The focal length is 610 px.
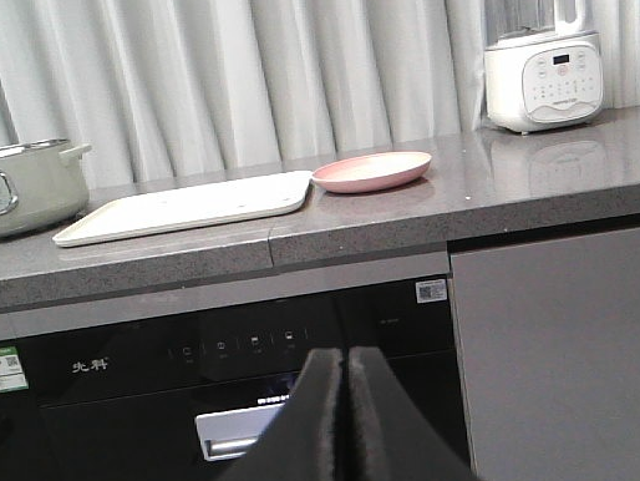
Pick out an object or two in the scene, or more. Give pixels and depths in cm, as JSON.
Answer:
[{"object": "white appliance", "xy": [542, 71], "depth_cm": 112.7}]

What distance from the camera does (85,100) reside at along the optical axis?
141.0 centimetres

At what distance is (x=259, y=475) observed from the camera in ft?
0.238

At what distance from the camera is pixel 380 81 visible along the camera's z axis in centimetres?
138.4

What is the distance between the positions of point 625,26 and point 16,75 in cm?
132.7

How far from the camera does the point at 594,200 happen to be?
30.02 inches

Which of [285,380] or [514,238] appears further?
[285,380]

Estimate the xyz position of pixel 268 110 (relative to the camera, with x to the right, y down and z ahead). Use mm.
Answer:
(-115, -292, 1393)

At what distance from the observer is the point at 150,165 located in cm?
144.6

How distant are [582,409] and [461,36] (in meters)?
0.851

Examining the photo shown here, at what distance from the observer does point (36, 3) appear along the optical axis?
138.0 cm

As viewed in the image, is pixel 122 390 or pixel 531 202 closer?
pixel 531 202

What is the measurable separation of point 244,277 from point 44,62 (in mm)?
908

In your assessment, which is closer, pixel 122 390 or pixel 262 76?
pixel 122 390

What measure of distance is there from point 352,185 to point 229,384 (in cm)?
34.6

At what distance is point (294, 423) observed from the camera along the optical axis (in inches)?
3.38

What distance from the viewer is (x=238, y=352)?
2.813 ft

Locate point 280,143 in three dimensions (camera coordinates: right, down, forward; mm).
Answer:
(-92, -228, 1462)
